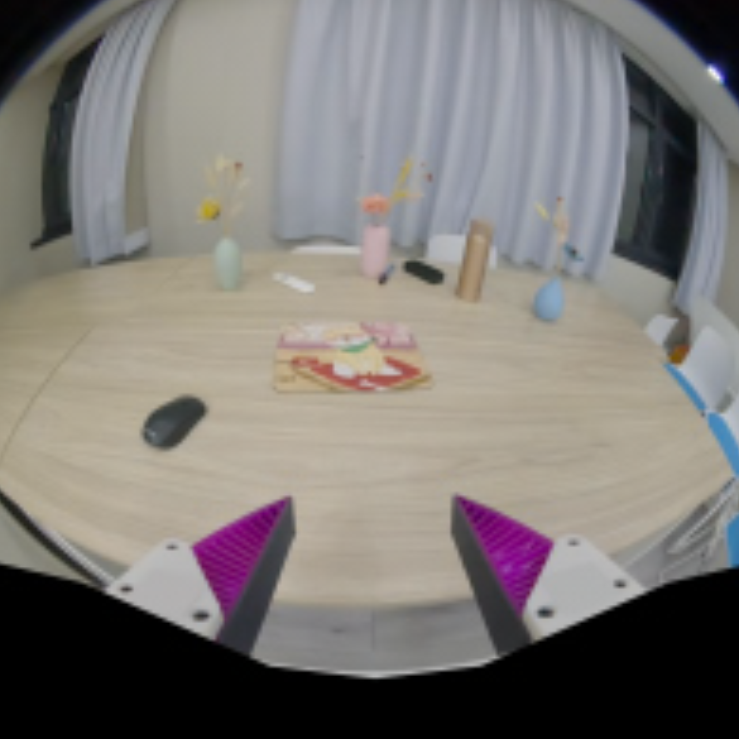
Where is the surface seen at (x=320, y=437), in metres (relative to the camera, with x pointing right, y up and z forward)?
(-0.066, -0.090, 0.431)

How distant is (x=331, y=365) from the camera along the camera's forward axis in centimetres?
55.4

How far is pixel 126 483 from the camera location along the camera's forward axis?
12.64 inches

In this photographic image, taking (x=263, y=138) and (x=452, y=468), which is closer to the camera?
(x=452, y=468)

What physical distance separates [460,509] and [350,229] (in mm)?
1354

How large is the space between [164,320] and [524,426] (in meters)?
0.752

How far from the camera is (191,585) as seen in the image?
71 millimetres

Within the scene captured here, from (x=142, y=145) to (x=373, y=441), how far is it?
62.95 inches

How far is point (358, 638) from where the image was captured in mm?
775

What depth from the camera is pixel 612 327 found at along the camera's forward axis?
875 mm

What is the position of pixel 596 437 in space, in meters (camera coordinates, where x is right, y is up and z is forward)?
(0.396, -0.116, 0.469)

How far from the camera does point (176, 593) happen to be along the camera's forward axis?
0.214ft

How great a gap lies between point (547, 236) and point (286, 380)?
1489 millimetres

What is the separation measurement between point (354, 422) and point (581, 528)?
0.354 m

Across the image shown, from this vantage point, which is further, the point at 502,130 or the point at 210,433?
the point at 502,130

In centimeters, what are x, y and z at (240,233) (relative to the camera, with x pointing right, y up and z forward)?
(-58.9, 62.5, 134.4)

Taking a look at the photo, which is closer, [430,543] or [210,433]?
[430,543]

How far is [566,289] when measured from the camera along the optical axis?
1080mm

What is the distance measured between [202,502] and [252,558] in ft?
0.943

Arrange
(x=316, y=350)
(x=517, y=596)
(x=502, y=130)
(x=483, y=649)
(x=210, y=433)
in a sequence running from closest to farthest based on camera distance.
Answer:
(x=517, y=596)
(x=210, y=433)
(x=316, y=350)
(x=483, y=649)
(x=502, y=130)

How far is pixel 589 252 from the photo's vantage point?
1440mm

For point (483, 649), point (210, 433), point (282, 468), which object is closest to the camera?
point (282, 468)

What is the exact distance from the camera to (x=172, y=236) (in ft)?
4.250
